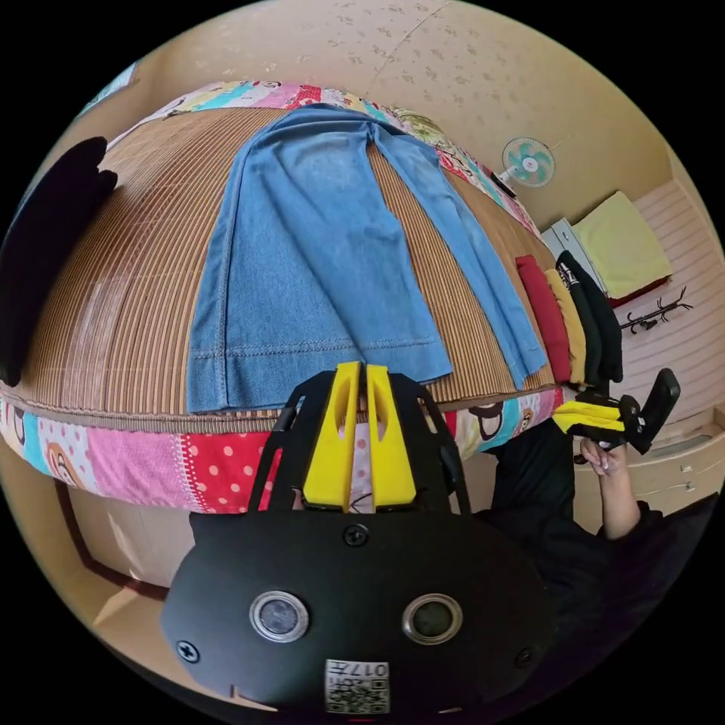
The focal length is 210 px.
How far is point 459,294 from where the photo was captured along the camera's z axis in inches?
12.96

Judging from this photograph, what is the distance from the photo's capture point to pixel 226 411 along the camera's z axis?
15.4 cm

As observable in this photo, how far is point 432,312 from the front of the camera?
0.940 ft

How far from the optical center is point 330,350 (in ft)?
0.66

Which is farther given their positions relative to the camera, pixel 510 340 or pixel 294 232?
pixel 510 340

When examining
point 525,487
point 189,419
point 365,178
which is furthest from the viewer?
point 525,487

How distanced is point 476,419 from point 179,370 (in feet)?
1.15

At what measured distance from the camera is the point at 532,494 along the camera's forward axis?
1.287 ft

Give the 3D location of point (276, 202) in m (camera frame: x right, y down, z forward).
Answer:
(-0.119, -0.218, 0.212)

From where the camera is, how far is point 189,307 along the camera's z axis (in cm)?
15.7

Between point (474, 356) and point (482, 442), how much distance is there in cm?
13.1

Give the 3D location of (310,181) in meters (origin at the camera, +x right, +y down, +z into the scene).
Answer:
(-0.089, -0.293, 0.247)

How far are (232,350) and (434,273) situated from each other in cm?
30.5

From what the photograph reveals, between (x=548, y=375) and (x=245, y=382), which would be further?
(x=548, y=375)

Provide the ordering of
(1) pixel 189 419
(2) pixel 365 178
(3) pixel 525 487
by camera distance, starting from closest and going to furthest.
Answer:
(1) pixel 189 419
(2) pixel 365 178
(3) pixel 525 487

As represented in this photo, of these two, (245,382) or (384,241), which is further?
(384,241)

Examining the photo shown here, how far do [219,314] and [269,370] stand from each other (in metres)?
0.07

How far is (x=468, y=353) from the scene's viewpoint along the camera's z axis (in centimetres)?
29.8

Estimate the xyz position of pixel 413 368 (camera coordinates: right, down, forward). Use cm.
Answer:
(5.2, -0.2, 23.4)

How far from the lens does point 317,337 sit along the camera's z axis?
0.647 feet

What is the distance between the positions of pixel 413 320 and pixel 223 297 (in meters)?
0.21

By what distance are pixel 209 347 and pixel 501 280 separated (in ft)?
1.78

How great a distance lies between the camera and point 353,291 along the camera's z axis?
0.752 ft
